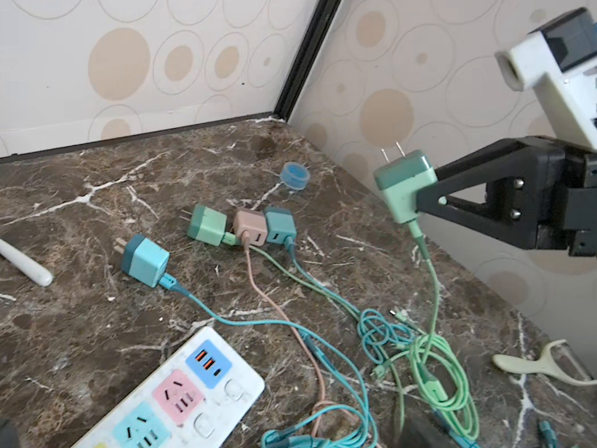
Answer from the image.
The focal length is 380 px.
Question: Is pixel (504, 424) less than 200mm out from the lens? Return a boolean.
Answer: False

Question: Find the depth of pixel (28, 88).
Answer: Approximately 436mm

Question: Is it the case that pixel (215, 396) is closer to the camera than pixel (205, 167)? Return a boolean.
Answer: True

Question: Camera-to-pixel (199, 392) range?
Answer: Approximately 320mm

